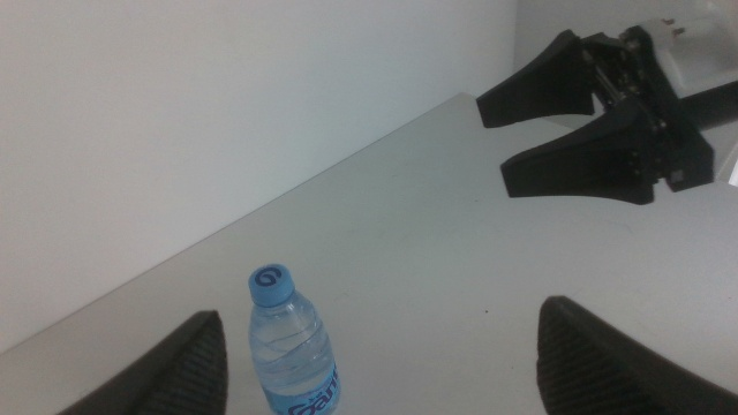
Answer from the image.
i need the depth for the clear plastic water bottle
392 millimeters.
